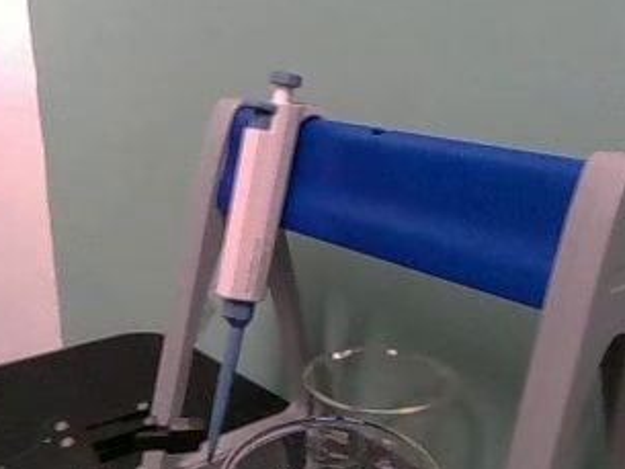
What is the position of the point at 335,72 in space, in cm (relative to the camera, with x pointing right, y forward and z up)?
(1.6, 59.8, 11.8)

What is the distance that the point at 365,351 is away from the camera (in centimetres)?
54.1

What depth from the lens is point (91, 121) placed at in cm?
92.2

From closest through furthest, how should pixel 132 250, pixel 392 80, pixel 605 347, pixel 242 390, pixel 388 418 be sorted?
pixel 605 347 → pixel 388 418 → pixel 392 80 → pixel 242 390 → pixel 132 250

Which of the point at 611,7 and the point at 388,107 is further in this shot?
the point at 388,107

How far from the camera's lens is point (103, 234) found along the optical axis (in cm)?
95.4

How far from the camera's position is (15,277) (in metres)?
1.049

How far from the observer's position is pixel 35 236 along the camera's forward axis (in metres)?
1.052

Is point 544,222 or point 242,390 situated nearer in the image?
point 544,222

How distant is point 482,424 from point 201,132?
371 millimetres

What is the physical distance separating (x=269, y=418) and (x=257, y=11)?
329 mm

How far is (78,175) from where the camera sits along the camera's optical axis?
3.199 ft

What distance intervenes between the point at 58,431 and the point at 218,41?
16.69 inches

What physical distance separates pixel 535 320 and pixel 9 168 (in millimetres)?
740

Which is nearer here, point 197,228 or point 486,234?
point 486,234

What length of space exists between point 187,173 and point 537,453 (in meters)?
0.505

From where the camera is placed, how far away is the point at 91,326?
3.337 feet

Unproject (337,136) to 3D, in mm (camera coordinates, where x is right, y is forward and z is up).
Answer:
(14, 470, 56)

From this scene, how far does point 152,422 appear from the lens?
388mm

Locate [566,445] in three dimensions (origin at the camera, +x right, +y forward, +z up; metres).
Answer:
(0.112, 0.354, -0.094)

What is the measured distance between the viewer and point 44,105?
40.18 inches

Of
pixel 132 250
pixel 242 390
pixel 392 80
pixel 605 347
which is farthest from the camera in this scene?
pixel 132 250

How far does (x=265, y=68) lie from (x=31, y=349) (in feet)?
2.040
